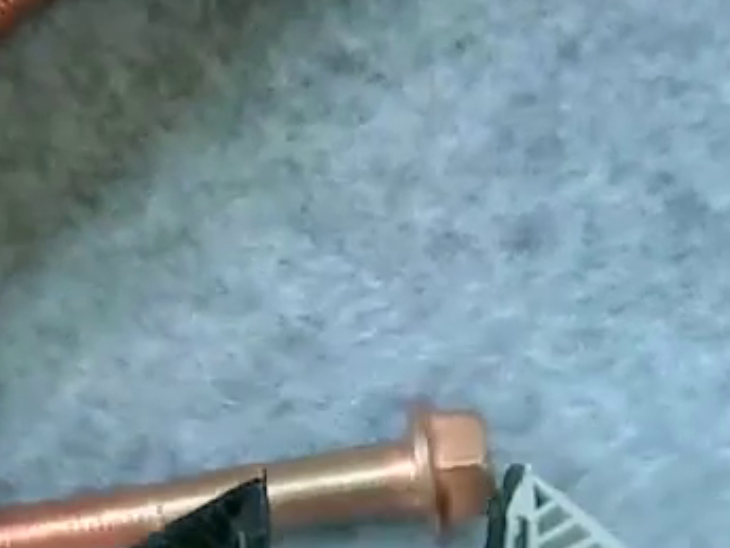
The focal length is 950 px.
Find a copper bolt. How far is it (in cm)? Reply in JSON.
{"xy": [428, 477], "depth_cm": 12.6}
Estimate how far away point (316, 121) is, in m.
0.126
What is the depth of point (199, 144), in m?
0.128
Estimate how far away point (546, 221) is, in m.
0.125
